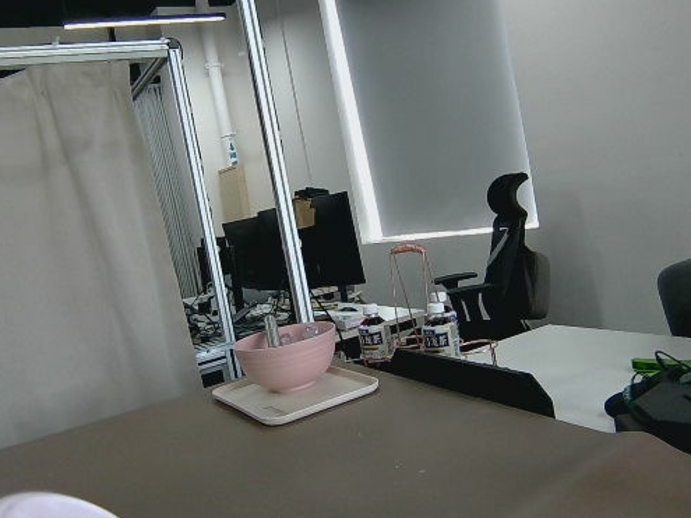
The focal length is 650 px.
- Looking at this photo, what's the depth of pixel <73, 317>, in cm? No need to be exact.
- 176 cm
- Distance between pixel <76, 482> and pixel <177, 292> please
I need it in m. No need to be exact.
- 1.03 m
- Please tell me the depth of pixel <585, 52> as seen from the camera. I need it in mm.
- 2874 mm
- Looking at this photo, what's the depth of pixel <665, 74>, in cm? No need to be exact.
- 259 cm
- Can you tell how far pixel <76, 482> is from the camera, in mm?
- 931 mm
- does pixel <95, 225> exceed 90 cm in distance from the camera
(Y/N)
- Y
